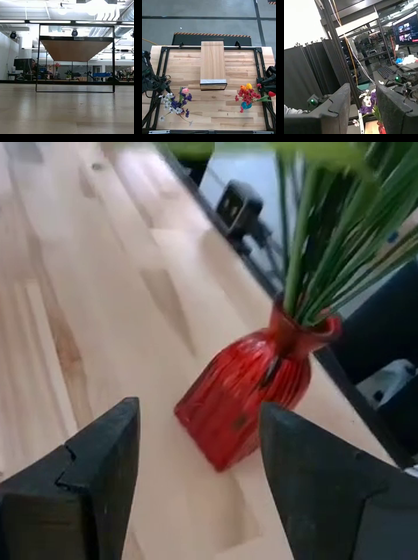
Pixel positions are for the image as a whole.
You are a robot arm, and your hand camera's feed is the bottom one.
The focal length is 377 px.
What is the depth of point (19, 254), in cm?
31.2
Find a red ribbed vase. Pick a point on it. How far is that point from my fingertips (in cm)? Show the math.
Where the fingertips would meet: at (205, 419), depth ≈ 11.0 cm
Red ribbed vase: at (244, 400), depth ≈ 20.8 cm
Forward = object depth - fingertip depth = 20.8 - 11.0 = 9.8 cm
Right of the fingertips ≈ 3.1 cm
Down from the fingertips ≈ 0.7 cm
Total distance = √(forward² + right² + down²) = √(9.8² + 3.1² + 0.7²) = 10.3 cm
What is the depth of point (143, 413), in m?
0.244
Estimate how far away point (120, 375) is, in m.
0.258
